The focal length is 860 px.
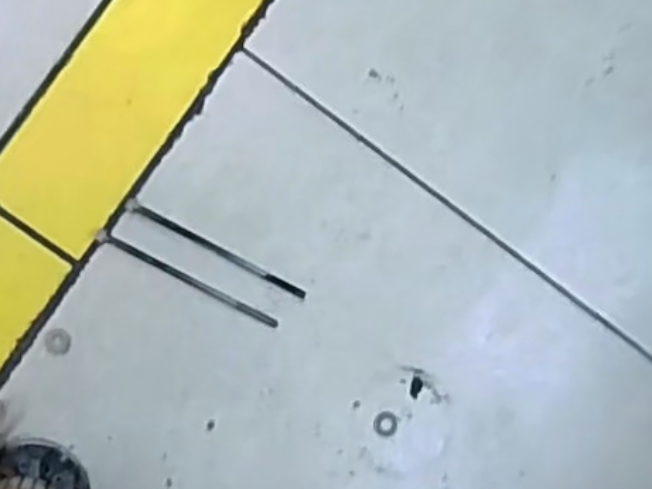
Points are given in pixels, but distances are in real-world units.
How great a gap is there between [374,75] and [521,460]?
0.258m

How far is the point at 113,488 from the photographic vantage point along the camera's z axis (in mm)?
502

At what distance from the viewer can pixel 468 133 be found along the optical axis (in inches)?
21.84

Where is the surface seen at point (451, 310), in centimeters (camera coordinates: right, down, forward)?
(7.7, 4.1, 55.6)

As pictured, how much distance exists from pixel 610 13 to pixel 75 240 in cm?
37.0

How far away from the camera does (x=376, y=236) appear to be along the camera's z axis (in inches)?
21.41

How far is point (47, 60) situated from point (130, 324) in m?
0.163

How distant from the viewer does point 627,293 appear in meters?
0.590

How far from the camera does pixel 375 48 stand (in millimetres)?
544

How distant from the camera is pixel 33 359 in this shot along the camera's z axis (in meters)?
0.491

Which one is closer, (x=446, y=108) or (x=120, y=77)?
(x=120, y=77)

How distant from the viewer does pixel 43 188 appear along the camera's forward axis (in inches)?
19.38

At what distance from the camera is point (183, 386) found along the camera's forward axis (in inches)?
20.17

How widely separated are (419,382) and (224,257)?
14.6cm

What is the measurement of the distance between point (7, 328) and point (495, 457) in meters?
0.311

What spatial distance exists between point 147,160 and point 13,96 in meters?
0.086

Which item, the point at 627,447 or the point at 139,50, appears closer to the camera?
the point at 139,50

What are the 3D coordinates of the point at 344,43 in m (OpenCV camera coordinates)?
(0.010, -0.124, 0.539)

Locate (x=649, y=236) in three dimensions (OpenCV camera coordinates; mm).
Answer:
(206, -5, 591)

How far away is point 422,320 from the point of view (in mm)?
552
